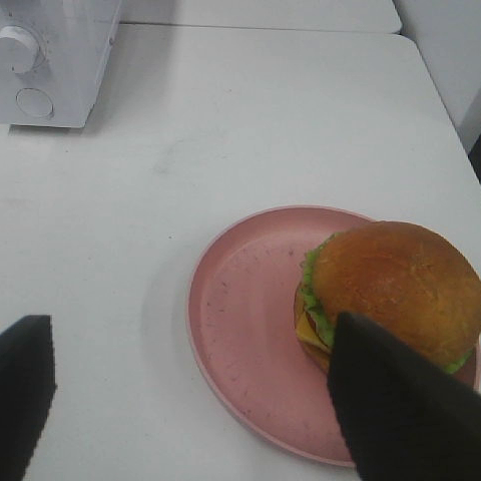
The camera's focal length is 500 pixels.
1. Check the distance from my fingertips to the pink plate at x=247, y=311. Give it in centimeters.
About 28.2 centimeters straight-line.
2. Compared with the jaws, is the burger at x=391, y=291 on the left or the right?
That's right.
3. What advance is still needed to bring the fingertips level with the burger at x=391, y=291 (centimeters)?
It's 16.0 centimeters.
